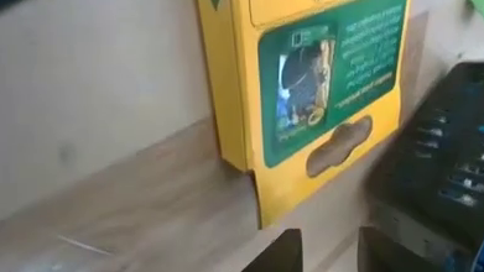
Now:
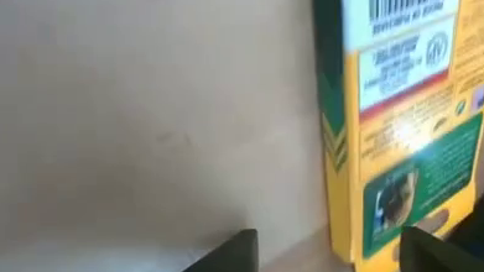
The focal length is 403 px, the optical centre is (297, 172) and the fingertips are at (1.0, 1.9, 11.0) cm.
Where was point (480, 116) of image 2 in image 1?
out of view
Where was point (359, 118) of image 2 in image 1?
out of view
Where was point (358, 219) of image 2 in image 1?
[253, 93]
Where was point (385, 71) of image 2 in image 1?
out of view
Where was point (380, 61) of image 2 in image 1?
out of view
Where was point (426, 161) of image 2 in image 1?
[343, 30]
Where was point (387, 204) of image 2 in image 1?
[295, 83]
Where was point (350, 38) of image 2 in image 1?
out of view
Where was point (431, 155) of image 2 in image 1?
[349, 23]
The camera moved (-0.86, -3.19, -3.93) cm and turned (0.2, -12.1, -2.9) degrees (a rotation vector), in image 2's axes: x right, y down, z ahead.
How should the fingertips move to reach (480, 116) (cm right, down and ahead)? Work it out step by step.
In image 1: out of view, so can't triangulate
Depth ≈ 15.1 cm
Right of the camera = (x - centre x) · depth / focal length = (480 - 297) · 15.1 / 403 = 6.9 cm
Down from the camera = (y - centre y) · depth / focal length = (116 - 172) · 15.1 / 403 = -2.1 cm
Offset = (right, down, depth) - fingertips = (6.9, -2.1, 15.1) - (1.0, 1.9, 11.0) = (5.9, -4.0, 4.1) cm
If I closed now, would that point be between the fingertips? no
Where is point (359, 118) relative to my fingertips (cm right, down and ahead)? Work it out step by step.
In image 1: out of view, so can't triangulate
Depth ≈ 10.7 cm
Right of the camera = (x - centre x) · depth / focal length = (359 - 297) · 10.7 / 403 = 1.6 cm
Down from the camera = (y - centre y) · depth / focal length = (118 - 172) · 10.7 / 403 = -1.4 cm
Offset = (right, down, depth) - fingertips = (1.6, -1.4, 10.7) - (1.0, 1.9, 11.0) = (0.6, -3.3, -0.3) cm
If I closed now, would that point be between the fingertips? no
